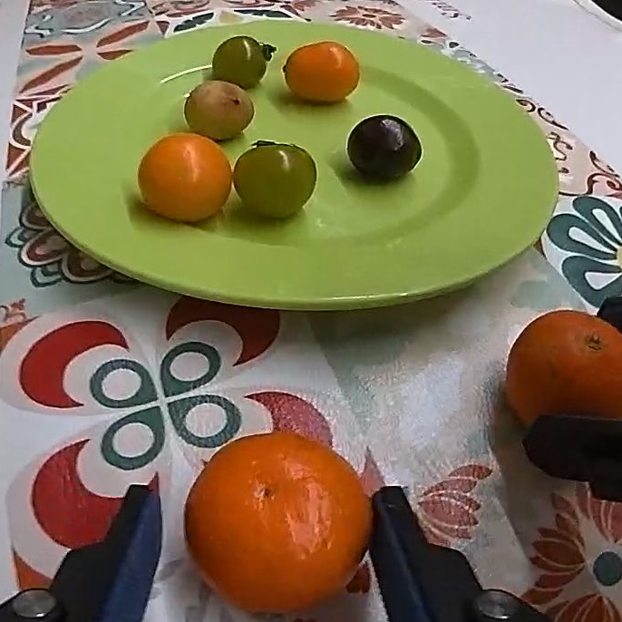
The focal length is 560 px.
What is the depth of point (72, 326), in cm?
17.4
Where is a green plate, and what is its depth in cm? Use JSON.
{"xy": [479, 198], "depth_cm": 19.3}
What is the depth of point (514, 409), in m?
0.15
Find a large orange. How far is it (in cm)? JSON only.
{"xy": [277, 512], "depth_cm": 10.4}
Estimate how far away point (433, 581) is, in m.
0.09
